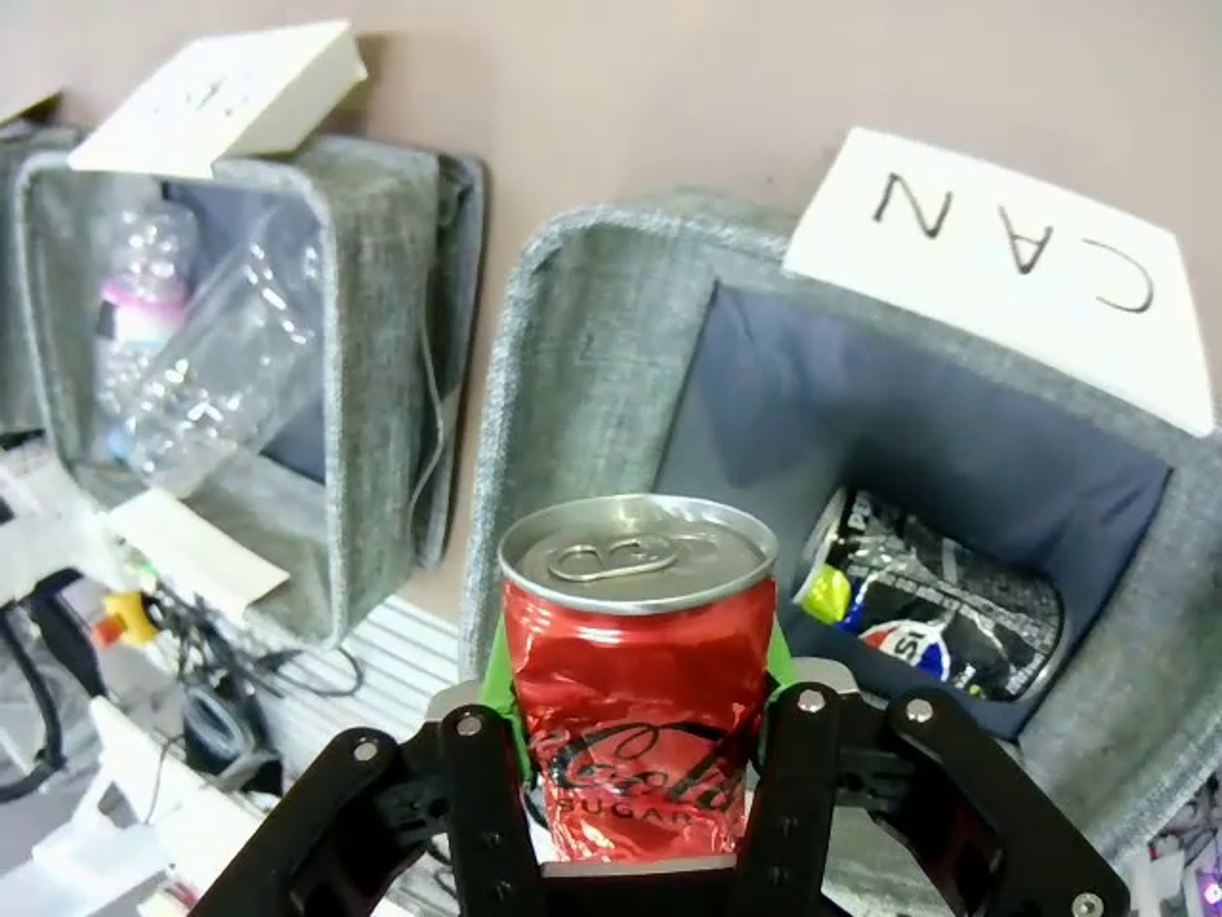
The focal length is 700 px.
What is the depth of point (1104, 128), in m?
0.15
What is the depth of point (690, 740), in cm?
11.3
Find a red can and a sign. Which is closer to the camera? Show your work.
Red can: pixel (600, 667), depth ≈ 11.1 cm
Sign: pixel (249, 94), depth ≈ 22.3 cm
Depths: 11.1 < 22.3
Closer to the camera: red can
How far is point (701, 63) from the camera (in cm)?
21.0
